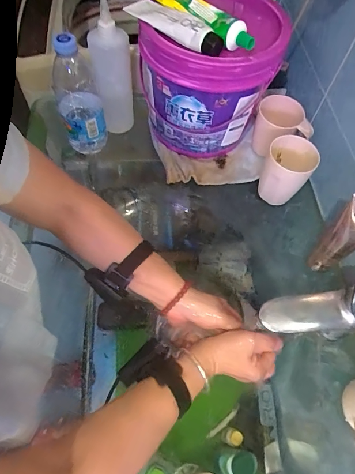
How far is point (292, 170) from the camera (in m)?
0.511
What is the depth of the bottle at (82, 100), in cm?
52.4
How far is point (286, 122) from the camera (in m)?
0.559
